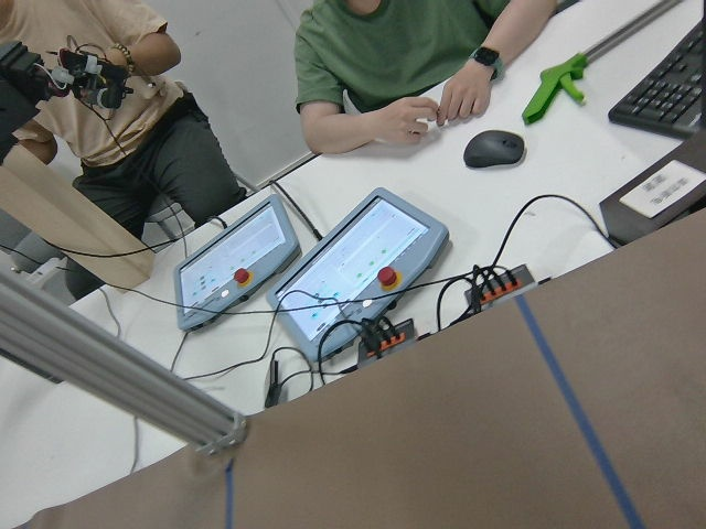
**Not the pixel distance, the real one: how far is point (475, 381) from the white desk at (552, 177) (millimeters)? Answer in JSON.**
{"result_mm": 399}

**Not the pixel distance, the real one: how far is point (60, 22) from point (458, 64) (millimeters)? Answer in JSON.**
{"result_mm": 1016}

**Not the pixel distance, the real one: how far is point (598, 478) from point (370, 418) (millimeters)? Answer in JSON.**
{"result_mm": 234}

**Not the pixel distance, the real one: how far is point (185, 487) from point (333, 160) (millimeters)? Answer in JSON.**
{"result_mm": 732}

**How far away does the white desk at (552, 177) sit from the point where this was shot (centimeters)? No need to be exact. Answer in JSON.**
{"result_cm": 78}

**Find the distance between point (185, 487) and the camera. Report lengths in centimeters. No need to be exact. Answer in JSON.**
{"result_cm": 64}

